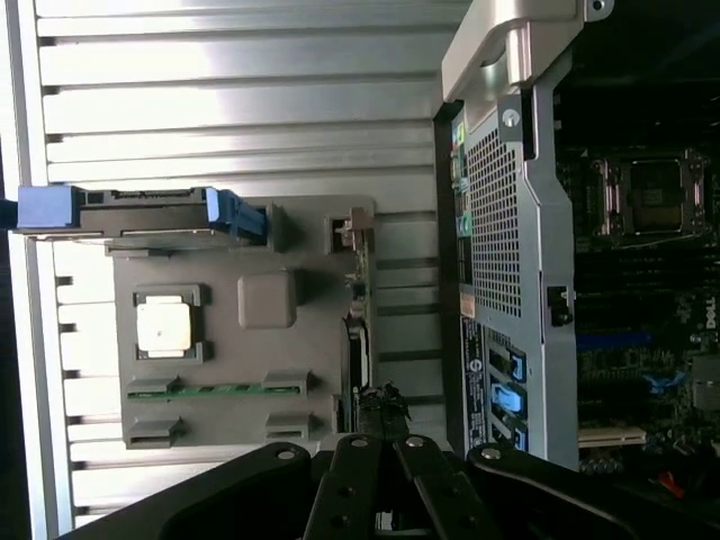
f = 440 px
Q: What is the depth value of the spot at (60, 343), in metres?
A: 0.373 m.
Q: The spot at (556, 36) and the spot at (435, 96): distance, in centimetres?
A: 14.7 cm.
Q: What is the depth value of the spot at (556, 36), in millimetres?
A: 210 mm.
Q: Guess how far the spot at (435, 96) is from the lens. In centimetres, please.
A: 35.1 cm.
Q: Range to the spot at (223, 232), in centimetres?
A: 23.6 cm.
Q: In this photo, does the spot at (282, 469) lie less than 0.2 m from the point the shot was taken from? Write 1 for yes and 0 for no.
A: 1
